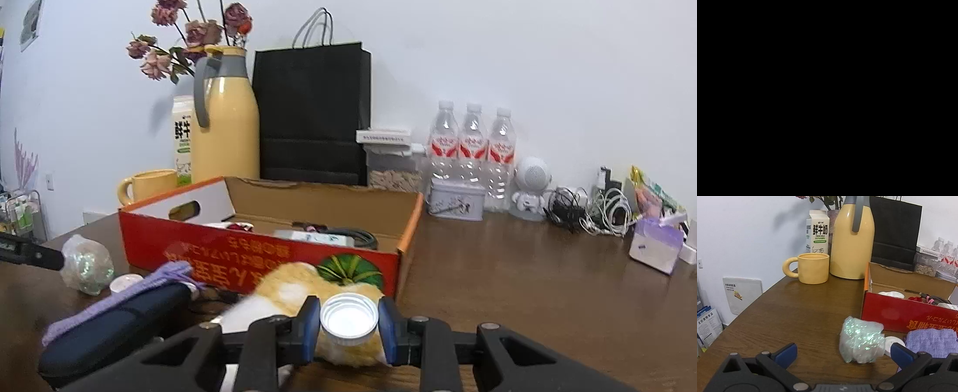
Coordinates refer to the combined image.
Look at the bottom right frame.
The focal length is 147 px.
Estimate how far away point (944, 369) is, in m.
0.067
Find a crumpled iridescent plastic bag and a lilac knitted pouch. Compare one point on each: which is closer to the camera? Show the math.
Crumpled iridescent plastic bag: pixel (860, 340), depth: about 16.8 cm
Lilac knitted pouch: pixel (933, 340), depth: about 19.3 cm
Comparison: 16.8 < 19.3
Answer: crumpled iridescent plastic bag
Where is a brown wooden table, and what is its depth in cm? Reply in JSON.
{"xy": [798, 310], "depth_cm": 29.7}
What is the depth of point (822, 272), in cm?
41.2
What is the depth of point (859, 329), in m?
0.176
